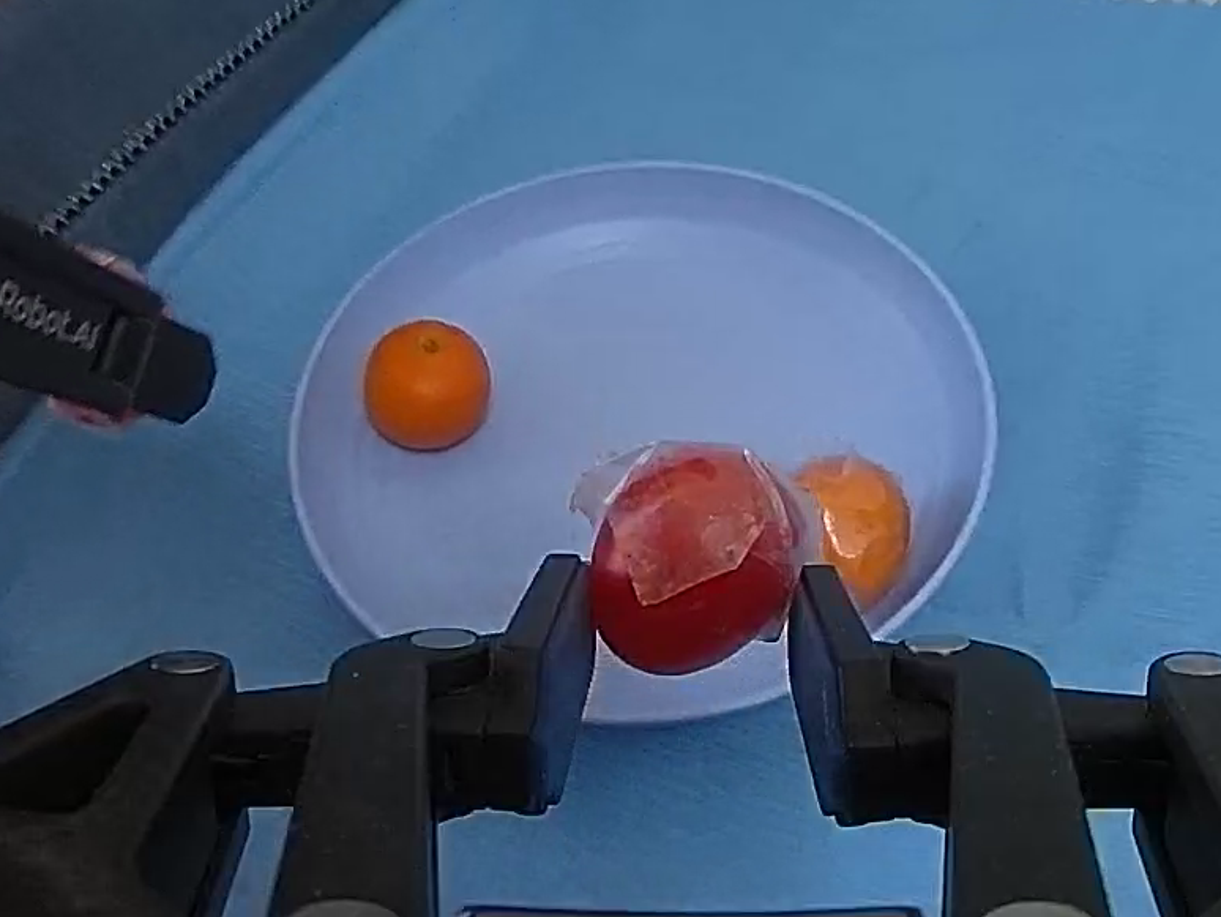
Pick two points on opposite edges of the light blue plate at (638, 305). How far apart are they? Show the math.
Real span ≈ 20.4 cm
Opposite edges: (296, 402), (993, 393)
Span in the image = √((993 - 296)² + (402 - 393)²) = 697 px
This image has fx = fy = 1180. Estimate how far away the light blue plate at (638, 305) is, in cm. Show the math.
Depth = focal length × real span / span in the image = 1180 × 20.4 / 697 = 34.5 cm
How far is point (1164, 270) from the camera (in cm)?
39.4
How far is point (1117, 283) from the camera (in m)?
0.393
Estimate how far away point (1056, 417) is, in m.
0.354
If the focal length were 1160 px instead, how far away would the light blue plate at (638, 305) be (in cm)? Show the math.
Depth = focal length × real span / span in the image = 1160 × 20.4 / 697 = 34.0 cm
